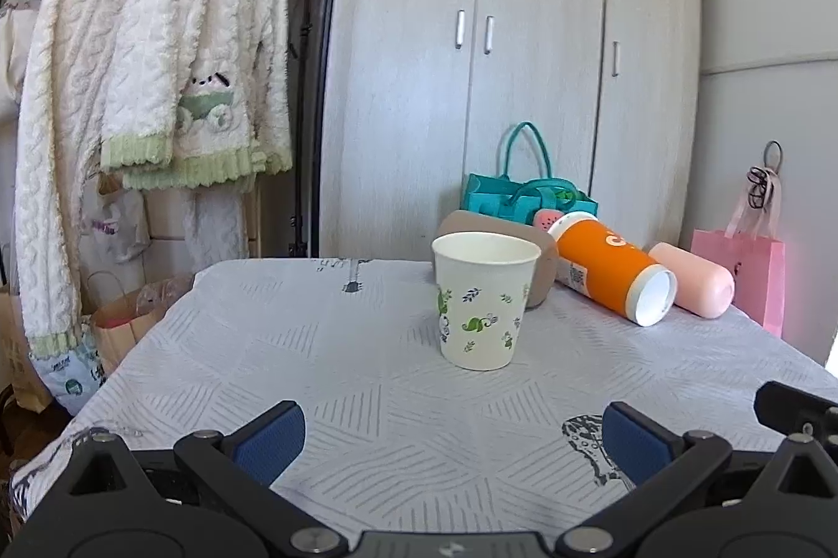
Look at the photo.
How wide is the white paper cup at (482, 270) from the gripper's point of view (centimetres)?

5.6 centimetres

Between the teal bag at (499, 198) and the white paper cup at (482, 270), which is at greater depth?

the teal bag

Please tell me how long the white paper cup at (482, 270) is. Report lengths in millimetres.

94 millimetres

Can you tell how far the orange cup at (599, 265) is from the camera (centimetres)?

42.2 centimetres

